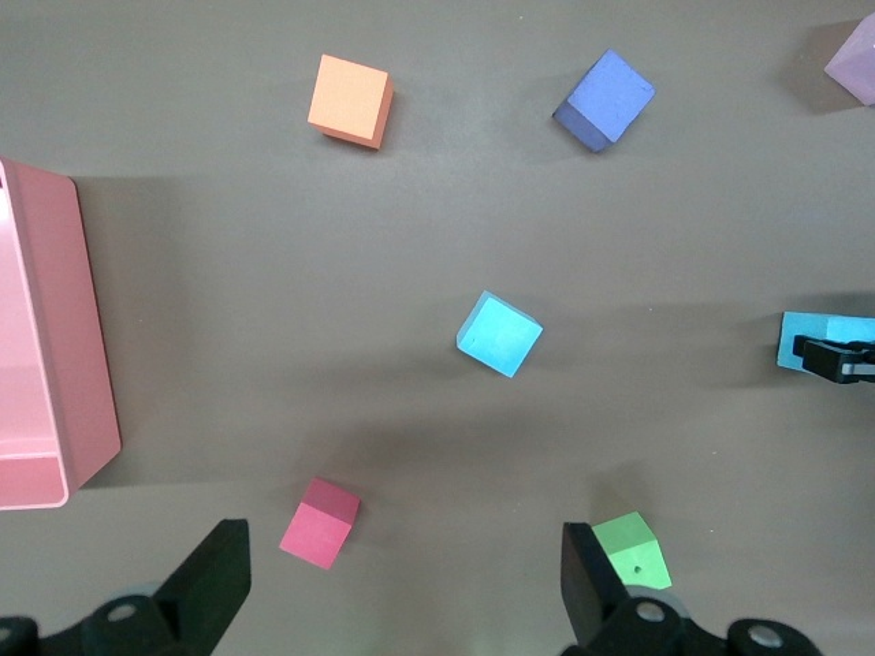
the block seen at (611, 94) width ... 7.7 centimetres
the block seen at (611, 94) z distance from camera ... 47.3 centimetres
